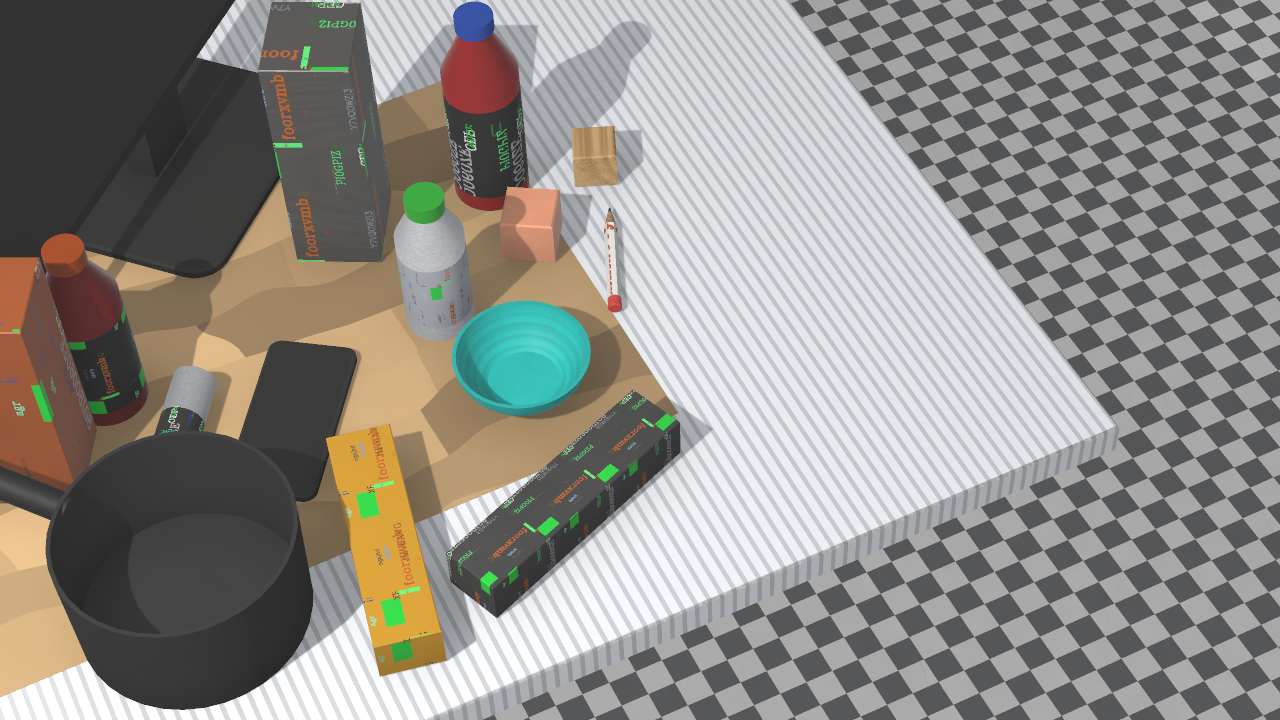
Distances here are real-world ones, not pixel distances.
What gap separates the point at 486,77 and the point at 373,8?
29.7cm

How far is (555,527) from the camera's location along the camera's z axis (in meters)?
1.704

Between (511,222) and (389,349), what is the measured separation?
0.448ft

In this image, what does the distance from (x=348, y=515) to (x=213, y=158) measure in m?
0.405

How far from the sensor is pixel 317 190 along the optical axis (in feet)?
6.078

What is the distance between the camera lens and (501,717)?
269.3 cm

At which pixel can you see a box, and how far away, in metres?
[386, 551], 1.695 metres

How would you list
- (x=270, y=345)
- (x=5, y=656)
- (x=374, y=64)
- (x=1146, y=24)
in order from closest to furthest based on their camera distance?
(x=5, y=656) < (x=270, y=345) < (x=374, y=64) < (x=1146, y=24)

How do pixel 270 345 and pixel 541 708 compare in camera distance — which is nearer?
pixel 270 345

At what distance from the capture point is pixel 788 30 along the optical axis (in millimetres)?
2067

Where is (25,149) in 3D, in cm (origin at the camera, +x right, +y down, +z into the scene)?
(-43.8, -15.0, 173.5)

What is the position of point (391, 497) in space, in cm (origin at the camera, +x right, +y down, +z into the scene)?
(-17.6, 9.7, 172.4)

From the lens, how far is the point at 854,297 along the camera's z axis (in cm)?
187.8

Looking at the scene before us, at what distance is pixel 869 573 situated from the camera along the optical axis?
2799 millimetres

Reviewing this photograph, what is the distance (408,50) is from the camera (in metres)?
2.066

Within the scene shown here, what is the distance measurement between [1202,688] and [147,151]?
136.6cm

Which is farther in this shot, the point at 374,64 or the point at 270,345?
the point at 374,64

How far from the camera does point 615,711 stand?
269.3 cm
